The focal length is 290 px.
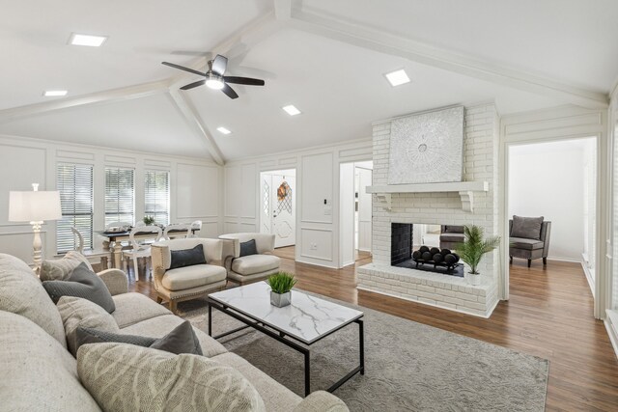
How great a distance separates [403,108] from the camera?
4039mm

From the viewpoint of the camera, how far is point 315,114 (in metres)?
4.77

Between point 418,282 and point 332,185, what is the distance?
2.54 meters

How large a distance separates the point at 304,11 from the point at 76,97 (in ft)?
12.8

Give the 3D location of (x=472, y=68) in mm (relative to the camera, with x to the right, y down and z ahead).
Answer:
(1666, -1396, 2971)

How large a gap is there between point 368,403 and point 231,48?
3.66m

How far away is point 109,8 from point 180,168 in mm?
5341

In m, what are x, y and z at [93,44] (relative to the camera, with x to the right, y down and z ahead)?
(-2.13, -1.59, 2.88)

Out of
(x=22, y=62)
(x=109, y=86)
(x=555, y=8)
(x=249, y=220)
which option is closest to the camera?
(x=555, y=8)

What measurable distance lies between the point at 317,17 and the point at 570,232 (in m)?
6.77

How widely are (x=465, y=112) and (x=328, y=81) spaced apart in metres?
1.81

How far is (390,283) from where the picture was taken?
4020mm

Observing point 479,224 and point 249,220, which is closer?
point 479,224

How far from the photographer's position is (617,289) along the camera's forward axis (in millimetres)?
2832

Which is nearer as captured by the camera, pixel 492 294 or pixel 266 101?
pixel 492 294

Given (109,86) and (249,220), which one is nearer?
(109,86)

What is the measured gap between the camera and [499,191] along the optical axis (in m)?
3.82

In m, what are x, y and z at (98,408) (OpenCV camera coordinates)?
(-0.56, 0.54, 0.77)

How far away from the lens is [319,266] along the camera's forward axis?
580 cm

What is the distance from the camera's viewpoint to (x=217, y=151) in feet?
24.3

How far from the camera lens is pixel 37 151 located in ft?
17.6

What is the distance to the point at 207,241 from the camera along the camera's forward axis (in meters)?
3.95

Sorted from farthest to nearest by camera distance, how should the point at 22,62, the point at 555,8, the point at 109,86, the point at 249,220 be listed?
the point at 249,220
the point at 109,86
the point at 22,62
the point at 555,8
